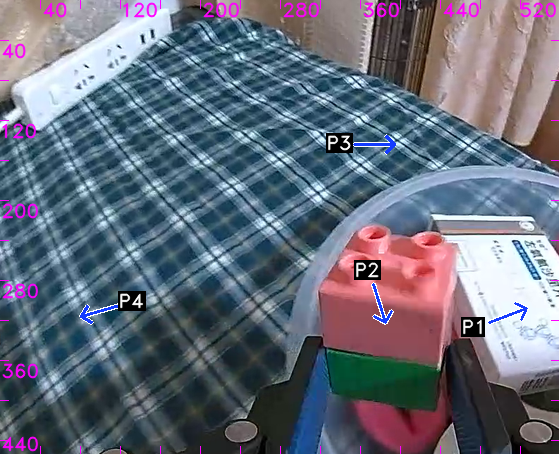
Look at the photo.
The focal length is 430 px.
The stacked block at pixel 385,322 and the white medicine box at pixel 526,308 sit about 10.3 centimetres from each other.
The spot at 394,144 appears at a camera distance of 29.4 centimetres.
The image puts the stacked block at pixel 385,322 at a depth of 9.8 centimetres.
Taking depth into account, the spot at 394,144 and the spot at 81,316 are 23.0 centimetres apart.
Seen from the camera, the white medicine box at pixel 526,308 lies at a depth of 16.2 centimetres.
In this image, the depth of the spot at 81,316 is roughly 21.9 centimetres.
